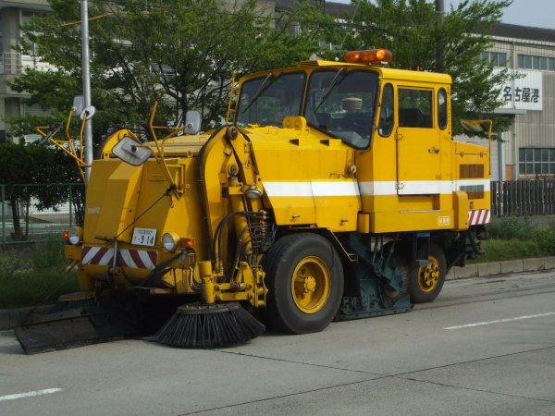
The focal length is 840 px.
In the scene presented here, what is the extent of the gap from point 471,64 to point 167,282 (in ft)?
53.1

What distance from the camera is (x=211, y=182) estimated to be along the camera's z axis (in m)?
8.78

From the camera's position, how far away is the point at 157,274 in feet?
28.1

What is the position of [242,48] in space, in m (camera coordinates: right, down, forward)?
(-0.80, -3.66, 19.22)

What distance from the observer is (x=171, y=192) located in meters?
8.67

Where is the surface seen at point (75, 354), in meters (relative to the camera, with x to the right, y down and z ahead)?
(-2.01, 1.46, 8.31)

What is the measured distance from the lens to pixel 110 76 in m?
19.7

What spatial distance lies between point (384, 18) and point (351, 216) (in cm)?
1459

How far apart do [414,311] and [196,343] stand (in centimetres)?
389

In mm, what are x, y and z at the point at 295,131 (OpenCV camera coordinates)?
(217, -918, 10070)

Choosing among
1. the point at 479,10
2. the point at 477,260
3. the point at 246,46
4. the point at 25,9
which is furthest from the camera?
the point at 25,9

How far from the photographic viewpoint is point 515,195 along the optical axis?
31.5m

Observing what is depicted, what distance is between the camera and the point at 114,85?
762 inches

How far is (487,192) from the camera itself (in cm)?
1234

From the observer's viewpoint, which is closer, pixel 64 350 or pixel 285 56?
pixel 64 350

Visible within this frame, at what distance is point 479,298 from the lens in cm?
1266

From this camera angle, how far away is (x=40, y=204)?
18.0 m

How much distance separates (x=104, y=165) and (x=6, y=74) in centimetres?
2307

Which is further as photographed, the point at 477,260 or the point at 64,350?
the point at 477,260

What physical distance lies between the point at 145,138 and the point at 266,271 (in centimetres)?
1245

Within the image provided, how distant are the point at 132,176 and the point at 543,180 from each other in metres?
26.9

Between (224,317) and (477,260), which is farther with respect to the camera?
(477,260)

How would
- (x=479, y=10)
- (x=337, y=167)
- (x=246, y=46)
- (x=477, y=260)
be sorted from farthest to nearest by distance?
(x=479, y=10) > (x=246, y=46) > (x=477, y=260) > (x=337, y=167)
